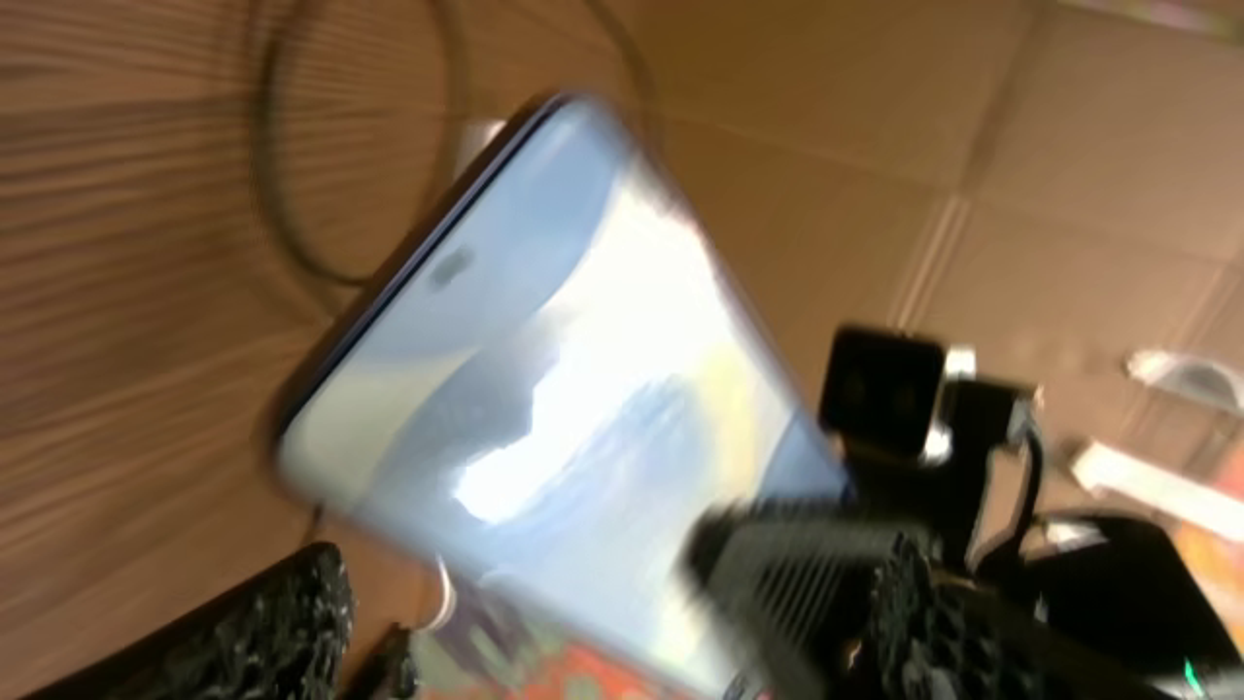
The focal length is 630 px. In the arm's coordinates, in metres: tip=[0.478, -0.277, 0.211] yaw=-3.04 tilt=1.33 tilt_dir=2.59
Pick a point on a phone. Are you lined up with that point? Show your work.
Phone: at (541, 401)
Spot straight below the gripper: (440, 513)
Error right in the image ≈ 0.023 m
Error up in the image ≈ 0.000 m
Image right, in the arm's axes = (cos(yaw), sin(yaw)) = (cos(-3.04), sin(-3.04)) = (-0.995, -0.101)
Image up, in the arm's axes = (-sin(yaw), cos(yaw)) = (0.101, -0.995)
Move = error right * image right + error up * image up = 0.023 * (-0.995, -0.101) + 0.000 * (0.101, -0.995) = (-0.023, -0.002) m
Target = tip + move = (0.478, -0.277) + (-0.023, -0.002) = (0.455, -0.279) m
Length of the move = sqrt((-0.023)^2 + (-0.002)^2) = 0.023 m
Lined up (within 0.02 m)? 0.023 >= 0.02, so no
